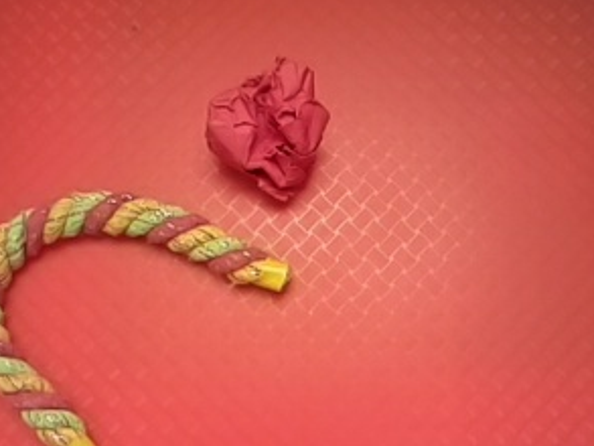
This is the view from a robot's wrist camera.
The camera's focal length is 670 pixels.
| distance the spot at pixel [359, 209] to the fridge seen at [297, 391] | Not in the image. |
